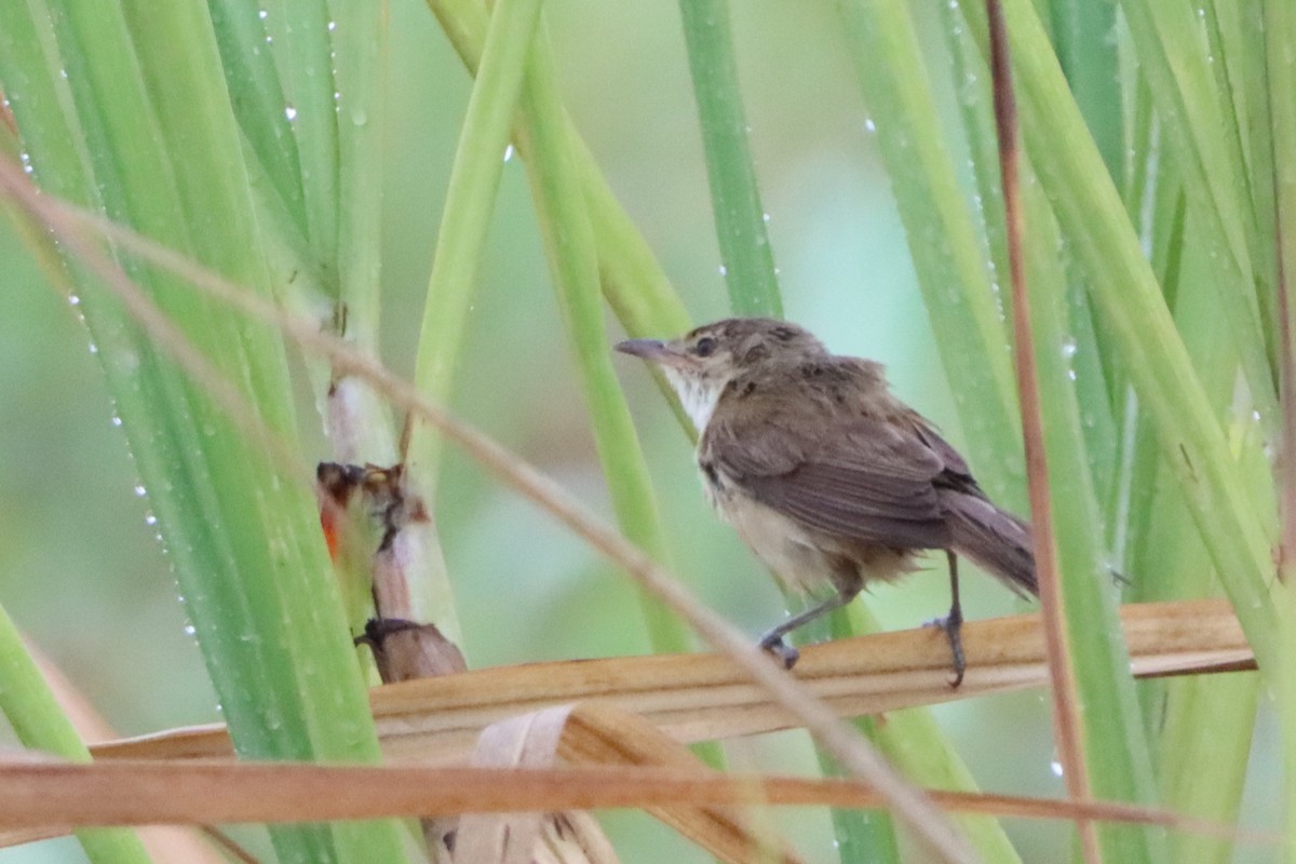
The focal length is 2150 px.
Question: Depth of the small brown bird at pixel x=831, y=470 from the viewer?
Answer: Approximately 0.604 metres.

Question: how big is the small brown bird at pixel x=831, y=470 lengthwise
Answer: Approximately 0.135 metres.

